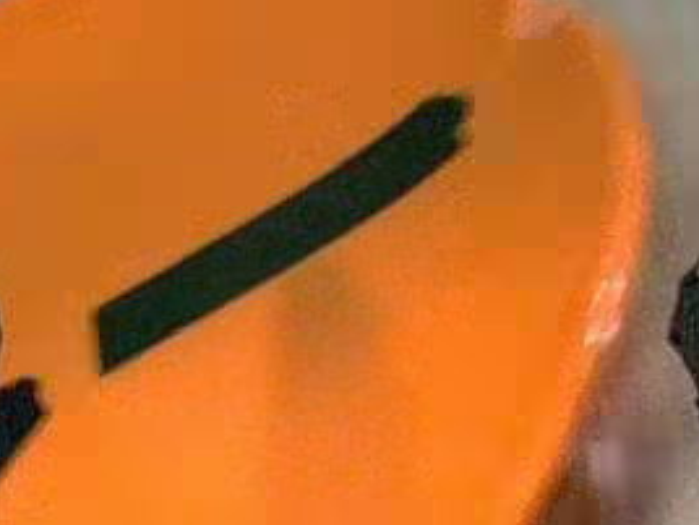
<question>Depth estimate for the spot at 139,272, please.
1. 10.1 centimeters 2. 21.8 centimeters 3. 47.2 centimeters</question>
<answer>2</answer>
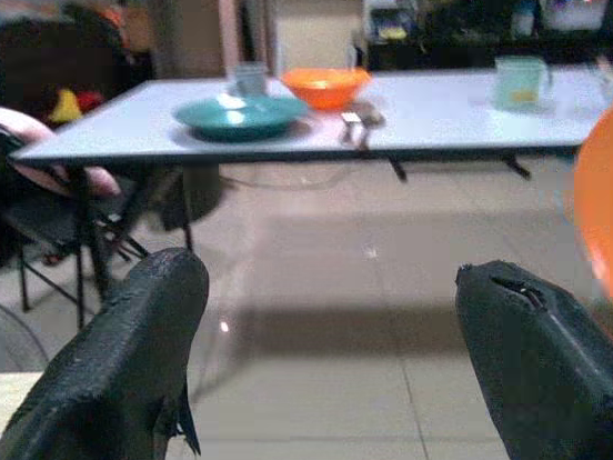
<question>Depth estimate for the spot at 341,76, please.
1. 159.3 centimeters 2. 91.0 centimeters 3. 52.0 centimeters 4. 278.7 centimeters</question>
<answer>2</answer>
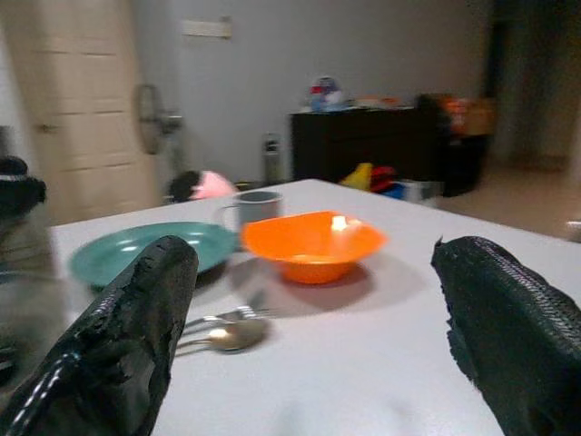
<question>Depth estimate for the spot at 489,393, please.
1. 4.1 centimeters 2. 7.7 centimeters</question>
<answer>2</answer>
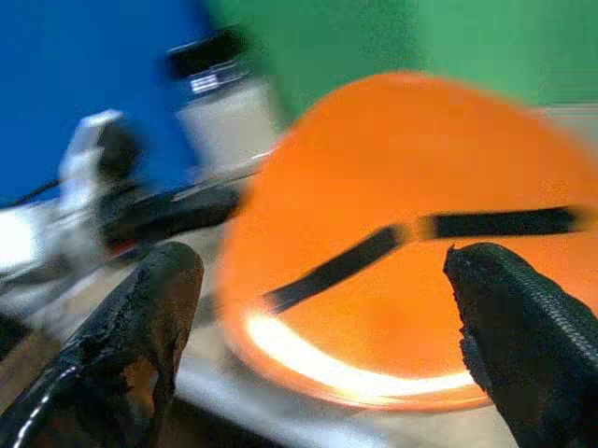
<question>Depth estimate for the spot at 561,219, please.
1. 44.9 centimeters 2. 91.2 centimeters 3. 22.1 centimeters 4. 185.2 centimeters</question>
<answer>3</answer>
